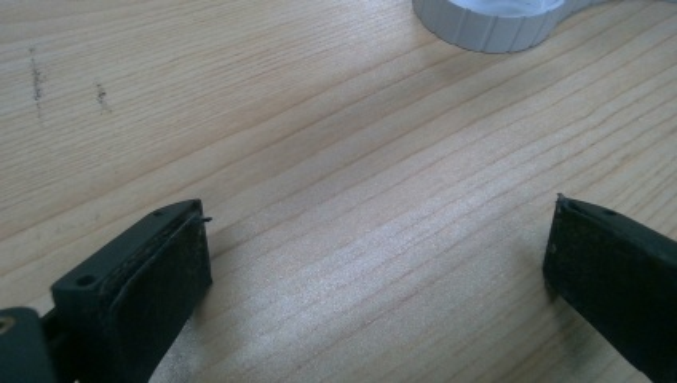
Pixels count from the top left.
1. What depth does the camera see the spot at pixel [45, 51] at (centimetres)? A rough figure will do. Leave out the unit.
13
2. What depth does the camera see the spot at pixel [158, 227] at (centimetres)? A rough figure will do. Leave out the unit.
7
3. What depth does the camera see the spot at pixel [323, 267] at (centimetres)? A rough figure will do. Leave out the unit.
10
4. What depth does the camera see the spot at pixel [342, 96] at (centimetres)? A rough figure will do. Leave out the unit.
12
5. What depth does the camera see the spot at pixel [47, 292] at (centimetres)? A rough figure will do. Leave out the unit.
9
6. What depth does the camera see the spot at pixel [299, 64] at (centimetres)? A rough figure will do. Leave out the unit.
13
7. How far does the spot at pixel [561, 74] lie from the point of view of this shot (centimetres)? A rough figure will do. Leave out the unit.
13
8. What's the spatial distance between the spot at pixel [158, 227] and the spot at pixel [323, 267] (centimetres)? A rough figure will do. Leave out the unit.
4
